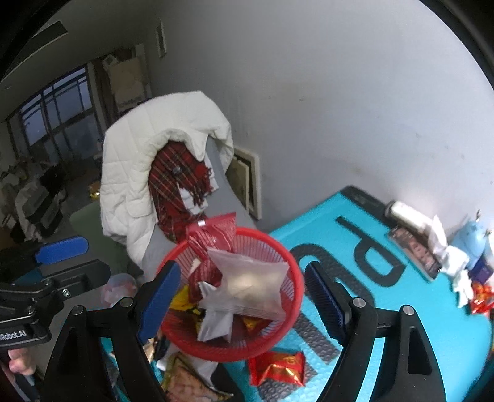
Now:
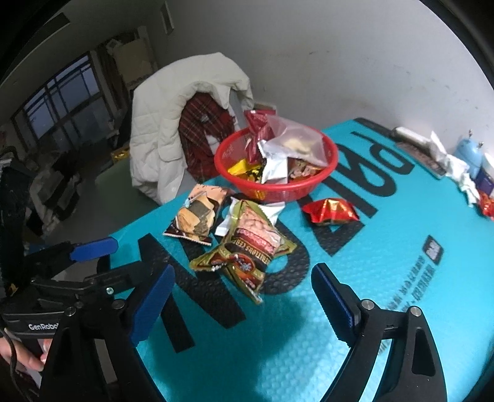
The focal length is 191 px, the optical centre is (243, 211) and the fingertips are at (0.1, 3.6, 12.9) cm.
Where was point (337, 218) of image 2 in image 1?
[280, 382]
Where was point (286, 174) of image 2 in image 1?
[229, 329]
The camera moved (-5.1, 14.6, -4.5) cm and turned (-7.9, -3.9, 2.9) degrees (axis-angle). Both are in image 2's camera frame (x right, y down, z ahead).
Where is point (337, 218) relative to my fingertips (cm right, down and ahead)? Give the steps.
Same point in image 1: (280, 382)
Lens distortion: too large to triangulate
Depth by eye: about 20.1 cm
Right of the camera: about 10.9 cm
Down from the camera: about 0.9 cm
Offset = (right, down, depth) - fingertips = (10.9, 0.9, 20.1) - (0.1, 3.6, 12.9) = (10.8, -2.7, 7.2) cm
Between the fingers? no
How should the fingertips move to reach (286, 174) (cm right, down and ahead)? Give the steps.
Same point in image 1: (229, 329)
Lens distortion: too large to triangulate
Depth by eye: about 23.1 cm
Right of the camera: about 5.4 cm
Down from the camera: about -4.5 cm
Offset = (right, down, depth) - fingertips = (5.4, -4.5, 23.1) - (0.1, 3.6, 12.9) = (5.3, -8.1, 10.2) cm
Between the fingers? no
